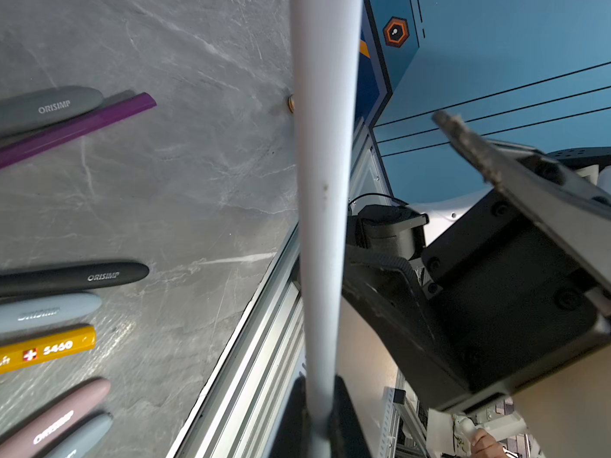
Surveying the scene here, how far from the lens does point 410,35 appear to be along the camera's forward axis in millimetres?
507

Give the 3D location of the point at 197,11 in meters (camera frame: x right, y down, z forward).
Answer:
(-0.104, -0.197, 0.287)

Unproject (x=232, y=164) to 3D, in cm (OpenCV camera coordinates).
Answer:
(-7.6, -6.4, 31.2)

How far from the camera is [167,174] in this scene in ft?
0.828

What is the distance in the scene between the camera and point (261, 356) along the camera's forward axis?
33.4cm

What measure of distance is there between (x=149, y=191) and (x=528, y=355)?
25.7cm

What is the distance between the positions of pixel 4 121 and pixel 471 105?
62.9cm

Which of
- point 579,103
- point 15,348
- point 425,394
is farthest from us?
point 579,103

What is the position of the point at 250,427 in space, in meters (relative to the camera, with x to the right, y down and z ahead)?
(-0.057, 0.196, 0.313)

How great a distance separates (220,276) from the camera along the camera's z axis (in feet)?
0.952

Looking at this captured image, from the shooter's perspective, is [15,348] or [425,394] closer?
[425,394]

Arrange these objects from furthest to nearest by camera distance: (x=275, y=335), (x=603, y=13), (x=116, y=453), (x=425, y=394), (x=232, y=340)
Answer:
(x=603, y=13)
(x=275, y=335)
(x=232, y=340)
(x=116, y=453)
(x=425, y=394)

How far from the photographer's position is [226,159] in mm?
306

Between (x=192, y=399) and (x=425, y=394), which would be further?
(x=192, y=399)

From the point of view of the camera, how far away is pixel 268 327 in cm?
34.7

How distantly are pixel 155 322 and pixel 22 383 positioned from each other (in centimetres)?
7.6

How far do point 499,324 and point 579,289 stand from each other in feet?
0.100

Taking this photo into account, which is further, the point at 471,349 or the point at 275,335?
the point at 275,335

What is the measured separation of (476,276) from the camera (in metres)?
0.136

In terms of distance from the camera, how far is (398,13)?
0.494 meters

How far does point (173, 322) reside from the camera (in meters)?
0.249

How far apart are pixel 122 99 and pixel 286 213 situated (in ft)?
0.677

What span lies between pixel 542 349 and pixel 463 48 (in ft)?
1.782
